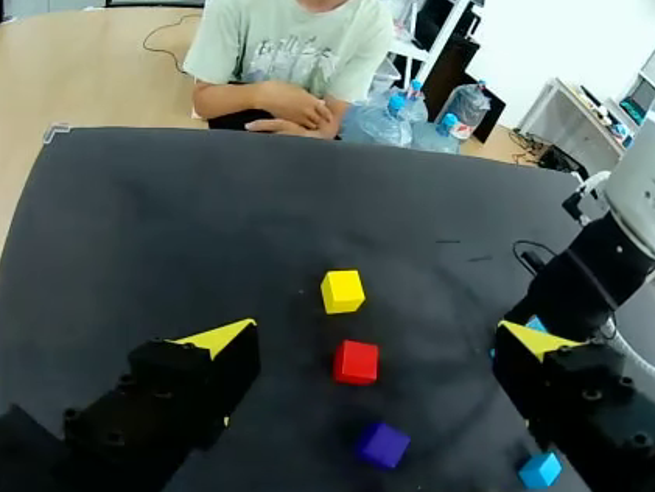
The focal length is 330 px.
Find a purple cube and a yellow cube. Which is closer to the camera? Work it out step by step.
Purple cube: at (383, 444), depth ≈ 20.2 cm
Yellow cube: at (341, 288), depth ≈ 28.5 cm
Compare the depths: 20.2 < 28.5
Closer to the camera: purple cube
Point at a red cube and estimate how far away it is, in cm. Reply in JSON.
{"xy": [355, 363], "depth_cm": 24.4}
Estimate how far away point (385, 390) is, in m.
0.263
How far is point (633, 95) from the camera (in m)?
2.567
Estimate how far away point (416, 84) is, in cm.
156.4
